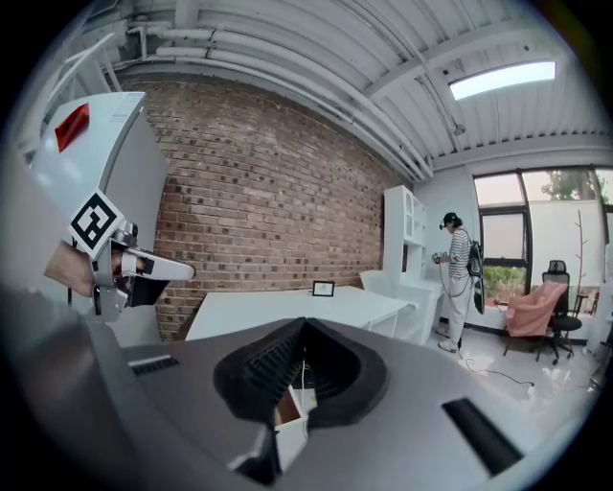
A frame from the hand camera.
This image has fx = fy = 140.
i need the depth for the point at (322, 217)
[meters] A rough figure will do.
1.23 m.
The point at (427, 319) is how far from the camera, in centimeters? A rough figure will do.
116 cm.
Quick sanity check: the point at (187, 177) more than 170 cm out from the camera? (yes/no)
No.
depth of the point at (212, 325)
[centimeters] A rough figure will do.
46 cm.
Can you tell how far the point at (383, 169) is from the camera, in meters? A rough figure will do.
1.77 m.
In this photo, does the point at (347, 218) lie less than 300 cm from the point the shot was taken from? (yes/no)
Yes.
